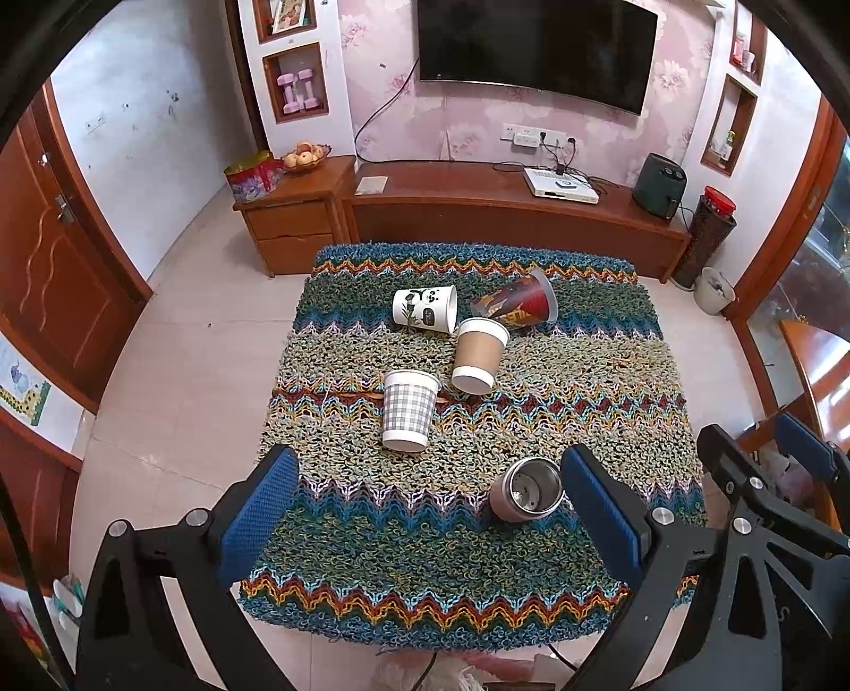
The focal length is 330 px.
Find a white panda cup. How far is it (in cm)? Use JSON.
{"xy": [420, 308], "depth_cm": 45.7}
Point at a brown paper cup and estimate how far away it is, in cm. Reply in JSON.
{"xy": [482, 339], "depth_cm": 41.0}
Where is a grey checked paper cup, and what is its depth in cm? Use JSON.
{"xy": [408, 389], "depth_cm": 37.8}
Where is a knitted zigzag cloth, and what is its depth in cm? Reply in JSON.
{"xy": [391, 548], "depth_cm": 33.3}
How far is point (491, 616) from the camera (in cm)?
28.2
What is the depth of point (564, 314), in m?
0.512
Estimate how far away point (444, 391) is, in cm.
43.8
